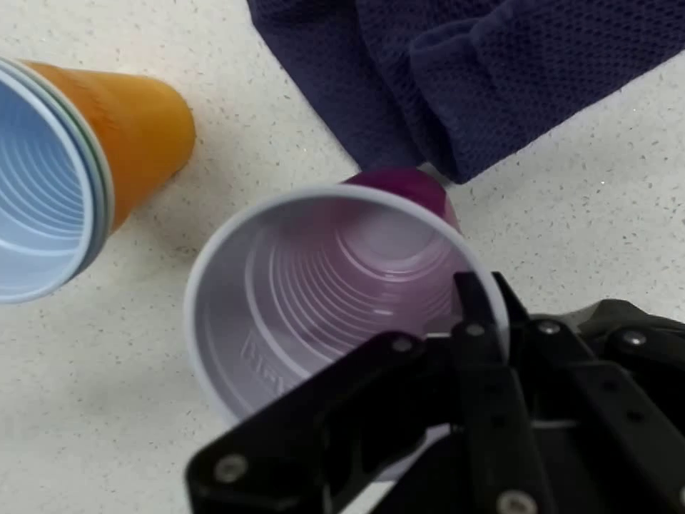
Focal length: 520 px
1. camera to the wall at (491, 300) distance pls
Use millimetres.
140
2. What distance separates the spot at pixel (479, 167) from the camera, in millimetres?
263
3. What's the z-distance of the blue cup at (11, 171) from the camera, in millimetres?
250
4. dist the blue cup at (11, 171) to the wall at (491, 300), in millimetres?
225
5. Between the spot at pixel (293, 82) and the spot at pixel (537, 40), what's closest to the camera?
spot at pixel (537, 40)
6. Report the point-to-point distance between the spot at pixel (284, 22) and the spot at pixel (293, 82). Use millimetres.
30
